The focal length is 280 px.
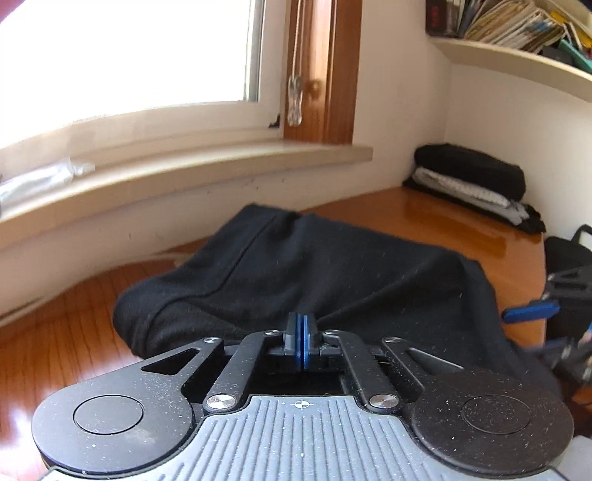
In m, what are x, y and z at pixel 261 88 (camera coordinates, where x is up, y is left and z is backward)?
(0.286, 0.078, -0.439)

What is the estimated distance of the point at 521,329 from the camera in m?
0.234

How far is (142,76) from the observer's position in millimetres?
306

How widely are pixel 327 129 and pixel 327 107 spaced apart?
4.0 centimetres

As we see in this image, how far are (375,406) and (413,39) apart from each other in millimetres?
791

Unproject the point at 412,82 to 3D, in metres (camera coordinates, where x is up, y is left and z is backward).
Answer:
(0.436, -0.284, -0.598)

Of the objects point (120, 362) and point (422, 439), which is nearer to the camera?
point (422, 439)

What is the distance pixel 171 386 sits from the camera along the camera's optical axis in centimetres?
6.1

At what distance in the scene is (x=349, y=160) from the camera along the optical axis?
48.2 centimetres

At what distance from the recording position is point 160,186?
10.52 inches

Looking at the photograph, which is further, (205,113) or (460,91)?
(460,91)

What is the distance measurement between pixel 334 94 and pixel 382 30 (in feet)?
0.794

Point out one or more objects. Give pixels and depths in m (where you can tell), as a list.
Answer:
- windowsill [185,170]: 0.283 m
- wooden tabletop [67,333]

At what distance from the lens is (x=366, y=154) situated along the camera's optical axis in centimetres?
50.9

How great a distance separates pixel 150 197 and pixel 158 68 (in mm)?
236

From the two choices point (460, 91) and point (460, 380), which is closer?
point (460, 380)

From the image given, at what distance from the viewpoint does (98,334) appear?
195 millimetres

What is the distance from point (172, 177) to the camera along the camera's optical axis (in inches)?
10.80
